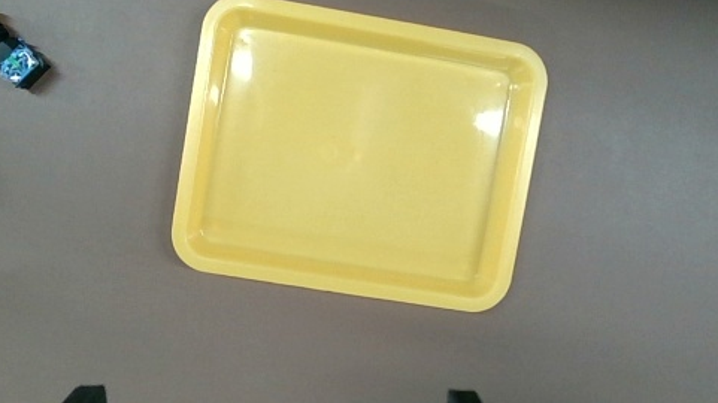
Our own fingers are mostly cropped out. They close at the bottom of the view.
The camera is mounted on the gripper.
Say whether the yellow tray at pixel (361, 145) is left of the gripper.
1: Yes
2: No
2: No
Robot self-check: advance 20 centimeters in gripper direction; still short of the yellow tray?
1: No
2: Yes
2: Yes
